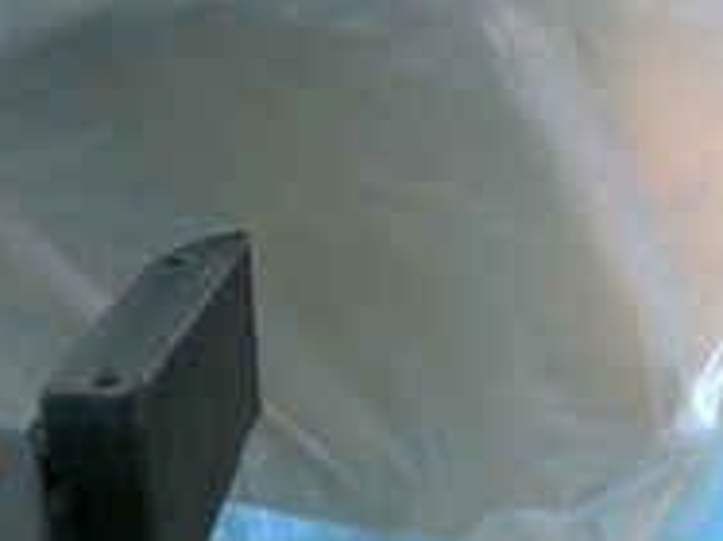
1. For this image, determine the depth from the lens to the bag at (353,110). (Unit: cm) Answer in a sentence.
The bag at (353,110) has a depth from the camera of 13.0 centimetres.
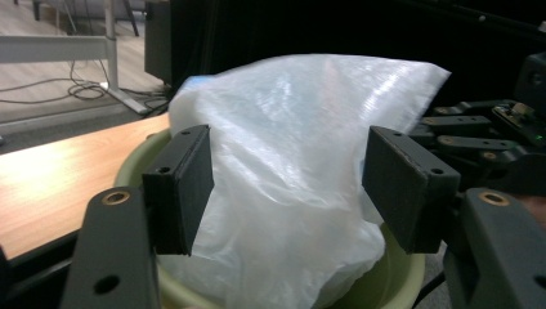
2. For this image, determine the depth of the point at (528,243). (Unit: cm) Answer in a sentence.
The point at (528,243) has a depth from the camera of 5.8 centimetres.
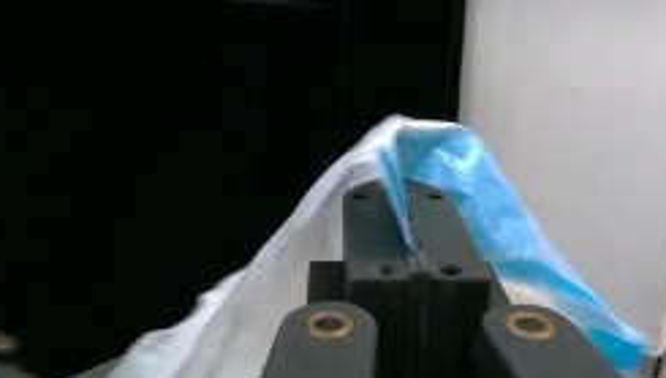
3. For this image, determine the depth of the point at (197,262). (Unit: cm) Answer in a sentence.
The point at (197,262) has a depth from the camera of 156.7 centimetres.
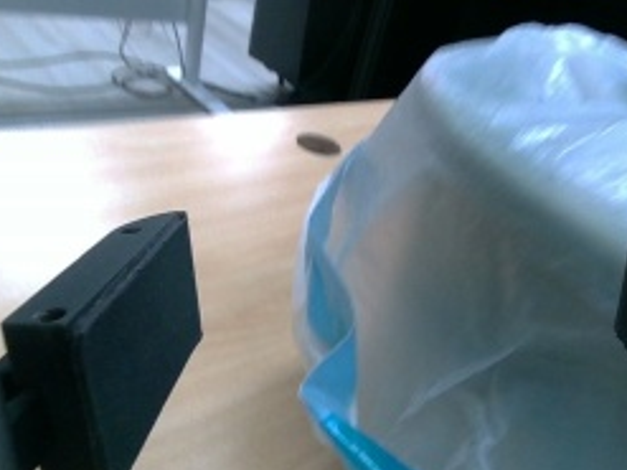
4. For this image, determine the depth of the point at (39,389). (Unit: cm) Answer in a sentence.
The point at (39,389) has a depth from the camera of 7.6 centimetres.
